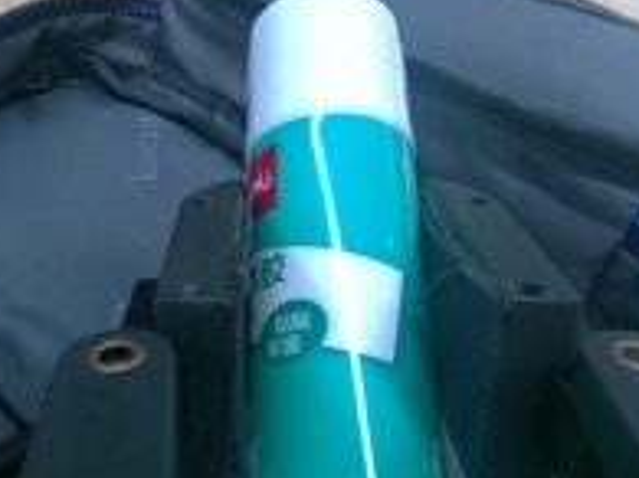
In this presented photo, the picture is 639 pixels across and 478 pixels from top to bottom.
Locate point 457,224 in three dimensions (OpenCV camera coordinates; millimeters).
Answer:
(17, -2, 90)

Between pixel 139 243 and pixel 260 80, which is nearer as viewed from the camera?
pixel 260 80

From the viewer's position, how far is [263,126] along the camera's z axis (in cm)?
11.0

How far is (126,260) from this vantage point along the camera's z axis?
0.189 m

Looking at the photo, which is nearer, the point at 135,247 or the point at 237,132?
the point at 135,247

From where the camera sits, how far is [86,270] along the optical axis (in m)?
0.187

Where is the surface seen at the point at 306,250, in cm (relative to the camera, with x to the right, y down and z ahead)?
(-0.2, 0.1, 9.0)

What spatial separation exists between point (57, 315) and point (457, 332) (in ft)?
0.410

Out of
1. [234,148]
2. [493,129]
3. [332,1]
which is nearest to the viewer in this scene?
[332,1]

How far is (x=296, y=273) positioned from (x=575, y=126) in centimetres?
10.4

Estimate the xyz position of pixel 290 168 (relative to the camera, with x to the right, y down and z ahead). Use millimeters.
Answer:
(-4, -10, 97)

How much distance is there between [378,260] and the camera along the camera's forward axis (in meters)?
0.090

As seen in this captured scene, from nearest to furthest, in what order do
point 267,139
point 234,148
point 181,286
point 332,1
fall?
point 181,286, point 267,139, point 332,1, point 234,148

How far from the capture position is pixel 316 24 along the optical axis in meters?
0.122

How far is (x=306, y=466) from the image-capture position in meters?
0.078

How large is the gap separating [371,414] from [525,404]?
16 mm

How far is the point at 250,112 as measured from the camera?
0.121 meters

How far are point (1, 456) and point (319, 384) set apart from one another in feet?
0.111

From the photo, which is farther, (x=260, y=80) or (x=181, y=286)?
(x=260, y=80)

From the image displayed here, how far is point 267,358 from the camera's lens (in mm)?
86

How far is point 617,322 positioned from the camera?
0.172 meters
